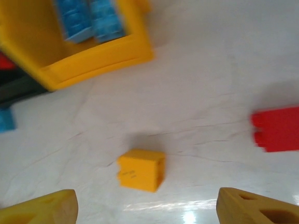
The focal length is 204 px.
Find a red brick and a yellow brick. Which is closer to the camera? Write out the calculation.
Red brick: at (283, 127), depth ≈ 15.1 cm
Yellow brick: at (140, 169), depth ≈ 19.4 cm
Compare the depths: 15.1 < 19.4
Answer: red brick
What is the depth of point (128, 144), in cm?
23.1
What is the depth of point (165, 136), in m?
0.21
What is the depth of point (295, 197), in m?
0.18
